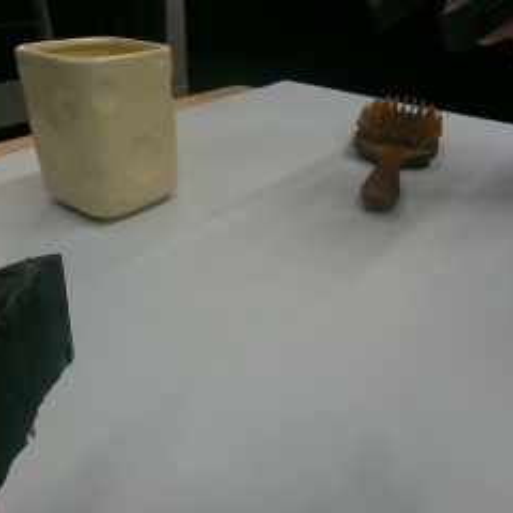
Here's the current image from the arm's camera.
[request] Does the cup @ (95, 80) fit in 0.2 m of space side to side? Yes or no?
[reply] Yes.
